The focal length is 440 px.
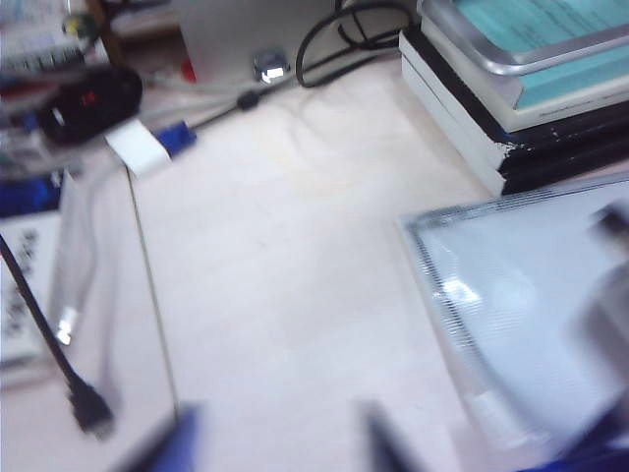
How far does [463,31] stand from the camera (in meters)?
0.405

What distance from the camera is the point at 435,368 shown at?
33.2 centimetres

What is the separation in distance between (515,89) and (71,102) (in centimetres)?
42.9

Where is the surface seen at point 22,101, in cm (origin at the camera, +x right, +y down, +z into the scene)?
(-31.7, -14.3, 47.1)

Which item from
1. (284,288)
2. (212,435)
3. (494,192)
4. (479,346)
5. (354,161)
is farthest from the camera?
(354,161)

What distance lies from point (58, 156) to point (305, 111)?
261 millimetres

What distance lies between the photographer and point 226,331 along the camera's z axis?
354 mm

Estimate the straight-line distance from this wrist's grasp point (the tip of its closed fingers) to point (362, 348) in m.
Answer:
0.255

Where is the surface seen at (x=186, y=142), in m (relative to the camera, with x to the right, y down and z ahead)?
(-0.142, -0.099, 0.465)

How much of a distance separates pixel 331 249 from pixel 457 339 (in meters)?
0.128

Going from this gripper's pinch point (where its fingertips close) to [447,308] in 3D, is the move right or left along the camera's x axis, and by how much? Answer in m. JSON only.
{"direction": "right", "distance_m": 0.109}

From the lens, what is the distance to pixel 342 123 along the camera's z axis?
0.487m

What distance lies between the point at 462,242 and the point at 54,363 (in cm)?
34.1

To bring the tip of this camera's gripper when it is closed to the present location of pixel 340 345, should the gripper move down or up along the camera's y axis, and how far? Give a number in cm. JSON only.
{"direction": "down", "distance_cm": 4.6}

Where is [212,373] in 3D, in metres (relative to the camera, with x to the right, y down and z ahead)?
(-0.083, 0.102, 0.336)

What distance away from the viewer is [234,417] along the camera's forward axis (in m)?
0.318

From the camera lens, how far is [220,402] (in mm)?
324

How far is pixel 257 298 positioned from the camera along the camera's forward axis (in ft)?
1.213

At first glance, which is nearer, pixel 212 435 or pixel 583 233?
pixel 212 435

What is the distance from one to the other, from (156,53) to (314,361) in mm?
426

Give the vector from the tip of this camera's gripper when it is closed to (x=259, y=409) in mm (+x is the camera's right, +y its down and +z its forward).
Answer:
(-36, 85, 225)

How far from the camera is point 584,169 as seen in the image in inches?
16.86

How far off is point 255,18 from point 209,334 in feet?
1.102

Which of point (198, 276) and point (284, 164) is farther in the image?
point (284, 164)

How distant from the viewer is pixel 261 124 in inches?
19.26

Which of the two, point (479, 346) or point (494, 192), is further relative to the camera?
point (494, 192)

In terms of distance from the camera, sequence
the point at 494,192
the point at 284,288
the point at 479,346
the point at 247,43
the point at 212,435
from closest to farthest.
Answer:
1. the point at 212,435
2. the point at 479,346
3. the point at 284,288
4. the point at 494,192
5. the point at 247,43
